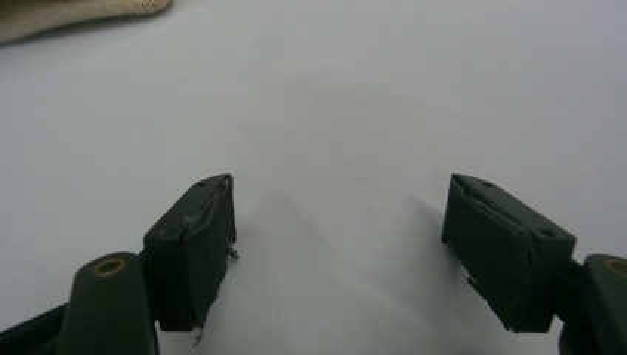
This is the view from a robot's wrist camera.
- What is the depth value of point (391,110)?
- 13 centimeters or so.
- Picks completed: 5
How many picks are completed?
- 5 picks
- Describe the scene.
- Two dark gripper fingers reach in from the lower left and lower right over a plain, pale surface. A piece of beige, fabric-like material pokes in at the top left corner. The space between the fingers is empty.
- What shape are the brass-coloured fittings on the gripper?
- Round, like rings
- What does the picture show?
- An open dark gripper above a mostly bare whitish surface, with a bit of beige material at the top left edge.
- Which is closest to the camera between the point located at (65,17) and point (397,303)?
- The nearer one is point (397,303).
